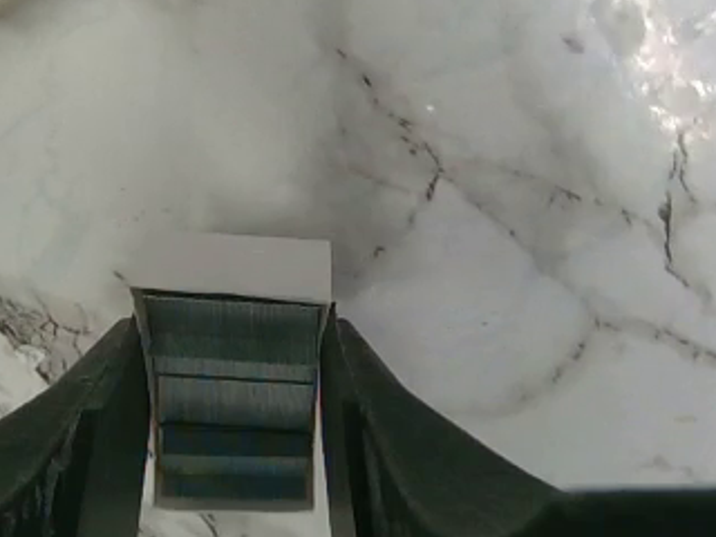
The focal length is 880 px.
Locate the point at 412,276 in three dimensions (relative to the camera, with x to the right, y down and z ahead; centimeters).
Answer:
(0.9, 0.1, 15.7)

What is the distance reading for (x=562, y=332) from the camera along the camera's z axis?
0.532 feet

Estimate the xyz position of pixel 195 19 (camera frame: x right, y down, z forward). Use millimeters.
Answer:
(-26, -39, 135)

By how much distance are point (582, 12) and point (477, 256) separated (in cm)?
4.4

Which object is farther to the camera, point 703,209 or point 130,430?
point 703,209

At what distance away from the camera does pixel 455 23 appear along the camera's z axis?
134 mm

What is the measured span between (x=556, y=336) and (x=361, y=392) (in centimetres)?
6.6

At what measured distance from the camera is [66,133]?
0.477 feet

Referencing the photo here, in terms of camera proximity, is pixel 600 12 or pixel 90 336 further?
pixel 90 336

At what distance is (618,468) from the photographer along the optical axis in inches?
7.00

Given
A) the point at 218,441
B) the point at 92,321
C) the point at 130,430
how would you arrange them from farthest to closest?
1. the point at 92,321
2. the point at 218,441
3. the point at 130,430

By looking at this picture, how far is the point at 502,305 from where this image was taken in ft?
0.524

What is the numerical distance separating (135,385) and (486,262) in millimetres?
64

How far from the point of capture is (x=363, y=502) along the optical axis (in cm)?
8.6

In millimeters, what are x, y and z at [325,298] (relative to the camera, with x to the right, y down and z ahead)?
(-5, 4, 129)

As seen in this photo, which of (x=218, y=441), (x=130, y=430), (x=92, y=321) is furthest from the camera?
(x=92, y=321)

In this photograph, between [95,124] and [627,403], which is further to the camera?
[627,403]

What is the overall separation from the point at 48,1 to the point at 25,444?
7.7 cm

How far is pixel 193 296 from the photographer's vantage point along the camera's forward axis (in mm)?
127

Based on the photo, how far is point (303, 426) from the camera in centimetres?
14.4

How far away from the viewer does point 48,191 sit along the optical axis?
5.96 inches

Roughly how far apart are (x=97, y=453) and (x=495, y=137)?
0.263 feet
